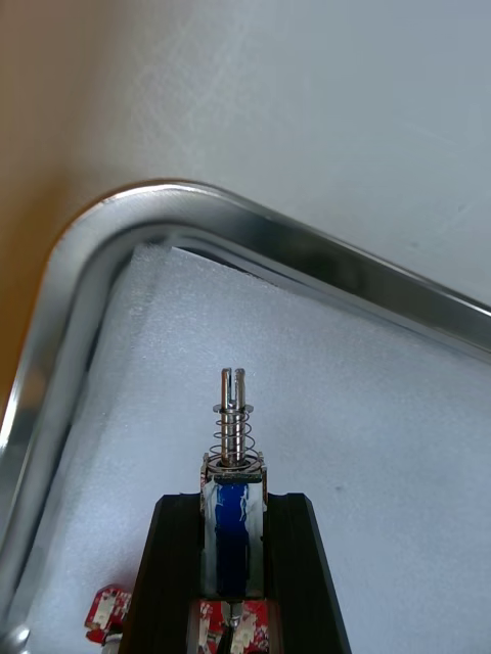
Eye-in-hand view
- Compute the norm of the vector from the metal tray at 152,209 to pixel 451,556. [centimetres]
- Around 18.9cm
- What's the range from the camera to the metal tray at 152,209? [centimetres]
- Around 10.4cm
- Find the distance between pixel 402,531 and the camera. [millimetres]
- Around 170mm
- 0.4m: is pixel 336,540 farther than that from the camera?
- No
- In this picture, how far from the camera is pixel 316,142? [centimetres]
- Around 12.8cm
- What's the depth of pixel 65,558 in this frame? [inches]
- Around 6.8in
